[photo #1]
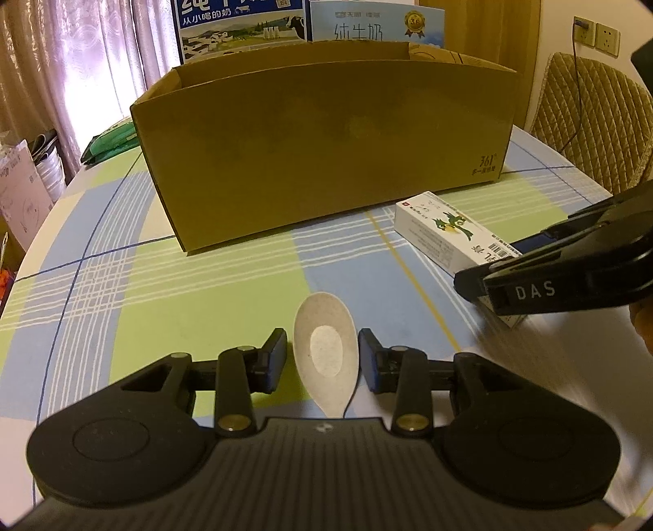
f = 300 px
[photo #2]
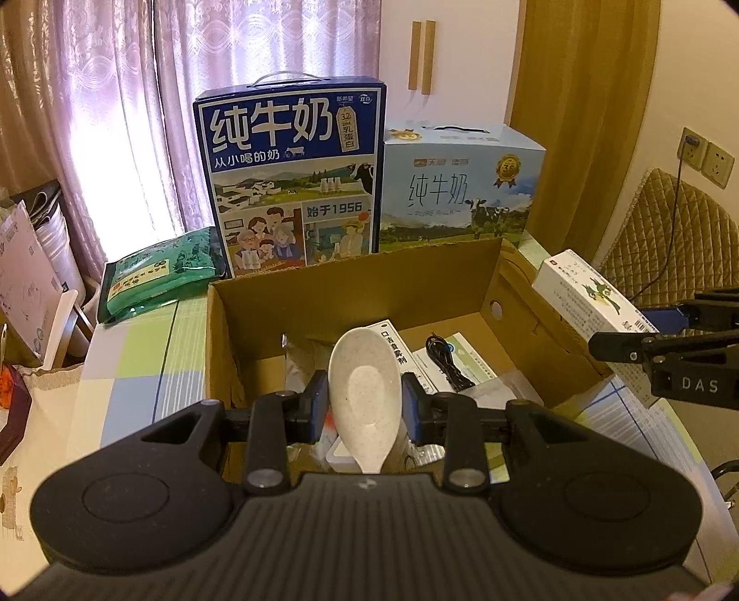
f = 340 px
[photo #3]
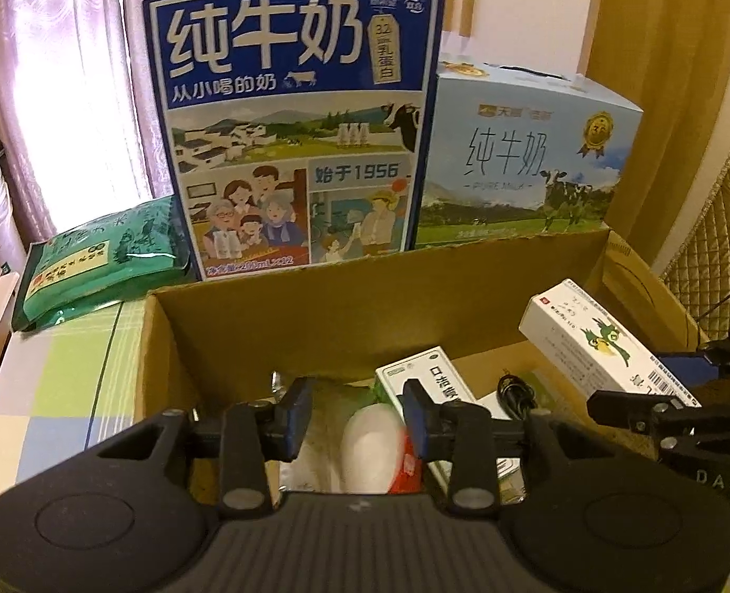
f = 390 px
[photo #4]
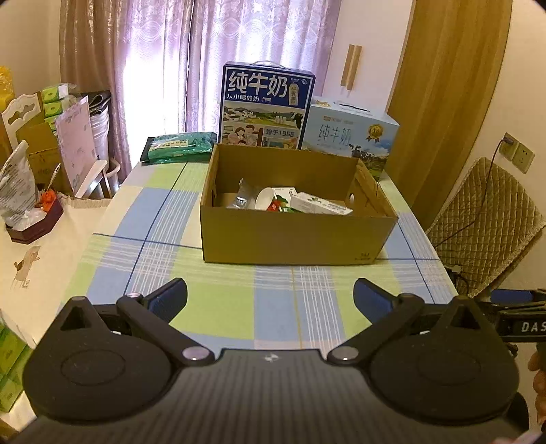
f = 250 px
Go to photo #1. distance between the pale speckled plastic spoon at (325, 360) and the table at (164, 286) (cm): 14
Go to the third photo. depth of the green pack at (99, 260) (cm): 32
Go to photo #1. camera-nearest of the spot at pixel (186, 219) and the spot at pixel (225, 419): spot at pixel (225, 419)
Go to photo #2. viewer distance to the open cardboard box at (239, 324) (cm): 35
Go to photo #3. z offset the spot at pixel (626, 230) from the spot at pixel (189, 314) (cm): 51
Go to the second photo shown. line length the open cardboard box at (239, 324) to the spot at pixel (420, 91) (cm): 83
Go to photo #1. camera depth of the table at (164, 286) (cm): 21
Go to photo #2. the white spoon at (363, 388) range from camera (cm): 15
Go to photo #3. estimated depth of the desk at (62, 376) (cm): 28
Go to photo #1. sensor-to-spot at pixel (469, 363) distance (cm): 9
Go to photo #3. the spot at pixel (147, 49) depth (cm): 21
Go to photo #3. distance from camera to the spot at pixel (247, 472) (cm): 7
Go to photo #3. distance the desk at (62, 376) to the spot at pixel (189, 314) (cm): 21
